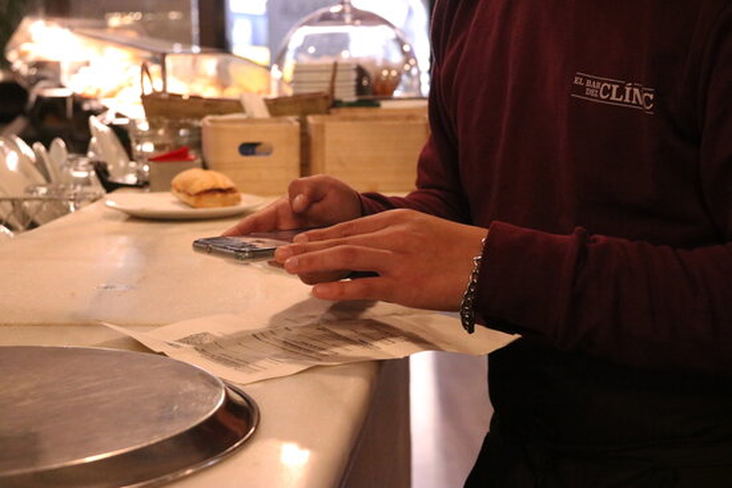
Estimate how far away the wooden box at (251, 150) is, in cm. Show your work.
Opposite edges: (202, 155), (301, 155)
Actual span ≈ 22.4 cm
Apparent span = 301 − 202 = 99 px
Focal length ≈ 910 px
Distance from the camera = focal length × actual span ÷ apparent span = 910 × 22.4 ÷ 99 = 205.9 cm
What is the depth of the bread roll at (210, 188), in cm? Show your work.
Opposite edges: (170, 190), (238, 190)
Actual span ≈ 12.8 cm
Apparent span = 238 − 170 = 68 px
Distance from the camera = focal length × actual span ÷ apparent span = 910 × 12.8 ÷ 68 = 171.3 cm
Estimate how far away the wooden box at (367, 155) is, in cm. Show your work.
Opposite edges: (306, 137), (427, 137)
Actual span ≈ 27.9 cm
Apparent span = 427 − 306 = 121 px
Distance from the camera = focal length × actual span ÷ apparent span = 910 × 27.9 ÷ 121 = 209.8 cm
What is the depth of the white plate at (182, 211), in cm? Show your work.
Opposite edges: (105, 201), (262, 205)
Actual span ≈ 29.0 cm
Apparent span = √((262 − 105)² + (205 − 201)²) = 157 px
Distance from the camera = focal length × actual span ÷ apparent span = 910 × 29.0 ÷ 157 = 168.1 cm
